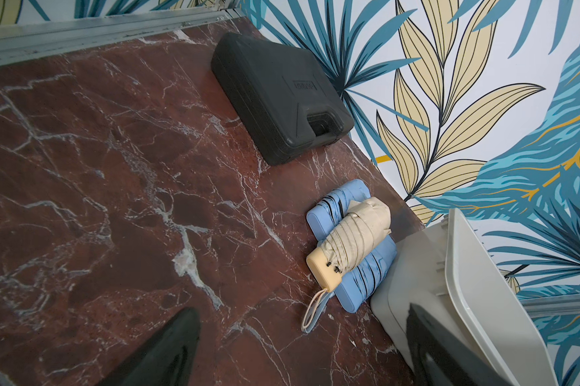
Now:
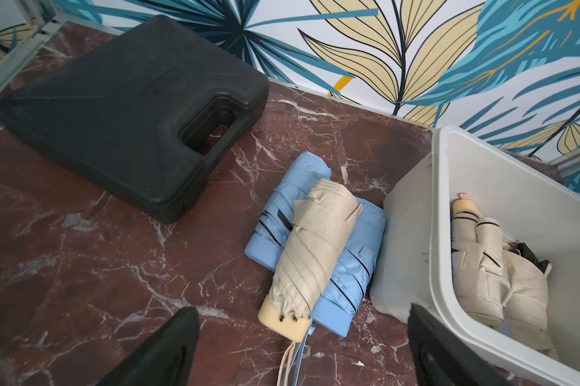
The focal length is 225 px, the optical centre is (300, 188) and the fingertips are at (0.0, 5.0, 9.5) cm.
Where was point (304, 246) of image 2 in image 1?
[357, 227]
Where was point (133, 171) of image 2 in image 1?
[283, 116]
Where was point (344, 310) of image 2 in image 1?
[360, 292]
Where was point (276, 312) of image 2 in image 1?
[325, 258]
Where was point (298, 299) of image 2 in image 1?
[343, 257]
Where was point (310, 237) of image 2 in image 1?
[362, 224]
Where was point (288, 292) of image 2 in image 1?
[338, 249]
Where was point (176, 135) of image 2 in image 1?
[306, 116]
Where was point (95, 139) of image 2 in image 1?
[269, 86]
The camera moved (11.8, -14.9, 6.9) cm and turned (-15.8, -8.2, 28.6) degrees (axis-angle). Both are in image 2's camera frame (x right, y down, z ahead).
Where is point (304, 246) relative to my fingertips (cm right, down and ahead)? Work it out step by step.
Same point in image 1: (357, 227)
Lens distortion: small
Corrected for the turn = (357, 227) rotated by (15.8, 8.2, -28.6) degrees = (389, 125)
Parallax in y = 125 - 246 = -121 px
Pixels from centre = 125 - 188 = -63 px
Depth = (focal length × move down - pixels from centre × move ahead) / parallax = (225 × (-14.9) - (-63) × 6.9) / (-121) = (-3352.5 - (-434.7)) / (-121) = -2917.8 / (-121) = 24.1 cm
Right of the camera ≈ 0.5 cm
Down from the camera ≈ 5.8 cm
From the fingertips = (right, down, depth) - fingertips = (0.5, 5.8, 24.1) - (0.0, 5.0, 9.5) = (0.5, 0.8, 14.6) cm
Would the fingertips close on that exact spot? no
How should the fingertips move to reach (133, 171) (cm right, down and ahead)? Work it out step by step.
Same point in image 1: (283, 116)
Lens distortion: small
Corrected for the turn = (283, 116) rotated by (15.8, 8.2, -28.6) degrees = (261, 55)
Parallax in x = 261 - 133 = 128 px
Pixels from centre = 261 - 300 = -39 px
Depth = (focal length × move right - pixels from centre × move ahead) / parallax = (225 × 11.8 - (-39) × 6.9) / 128 = (2655 - (-269.1)) / 128 = 2924.1 / 128 = 22.8 cm
Right of the camera ≈ -17.0 cm
Down from the camera ≈ -1.6 cm
From the fingertips = (right, down, depth) - fingertips = (-17.0, -1.6, 22.8) - (0.0, 5.0, 9.5) = (-17.0, -6.6, 13.3) cm
Would the fingertips close on that exact spot? no
